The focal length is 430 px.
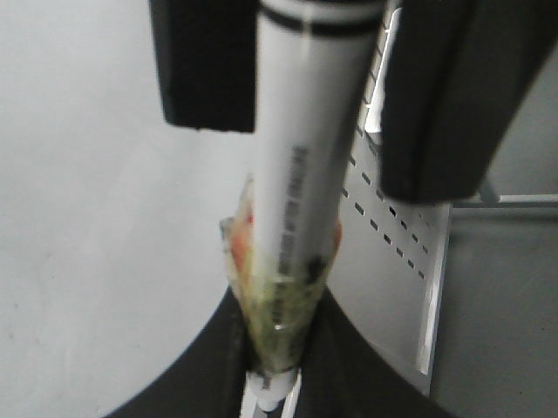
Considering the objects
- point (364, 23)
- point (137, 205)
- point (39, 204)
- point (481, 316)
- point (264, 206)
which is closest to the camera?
point (364, 23)

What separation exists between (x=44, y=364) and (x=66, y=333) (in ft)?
0.053

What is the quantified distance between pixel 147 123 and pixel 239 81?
18.9cm

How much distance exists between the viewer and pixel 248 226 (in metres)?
0.086

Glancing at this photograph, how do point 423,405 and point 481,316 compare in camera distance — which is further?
point 481,316

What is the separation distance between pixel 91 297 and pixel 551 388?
0.916 meters

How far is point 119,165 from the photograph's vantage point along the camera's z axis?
0.240m

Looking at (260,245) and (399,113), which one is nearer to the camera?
(399,113)

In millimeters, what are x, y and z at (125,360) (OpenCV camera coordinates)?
(-85, 93, 239)

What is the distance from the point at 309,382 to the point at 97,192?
0.174m

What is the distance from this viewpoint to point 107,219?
0.233 metres

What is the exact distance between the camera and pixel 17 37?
0.656 feet

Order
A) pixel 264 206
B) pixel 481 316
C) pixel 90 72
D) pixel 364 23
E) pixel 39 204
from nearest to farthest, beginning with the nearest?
pixel 364 23 < pixel 264 206 < pixel 39 204 < pixel 90 72 < pixel 481 316

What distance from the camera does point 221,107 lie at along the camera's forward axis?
8.2 cm

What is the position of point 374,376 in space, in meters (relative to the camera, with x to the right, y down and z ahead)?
(0.016, 0.031, 0.073)

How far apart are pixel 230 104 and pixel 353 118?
0.033 meters

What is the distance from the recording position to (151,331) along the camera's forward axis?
25.3 centimetres

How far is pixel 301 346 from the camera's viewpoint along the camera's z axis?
0.097 metres

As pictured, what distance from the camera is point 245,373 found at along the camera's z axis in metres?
0.084

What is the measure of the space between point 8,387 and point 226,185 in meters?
0.168

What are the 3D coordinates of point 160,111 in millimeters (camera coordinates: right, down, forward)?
(-72, -49, 263)

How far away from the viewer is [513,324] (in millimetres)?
920
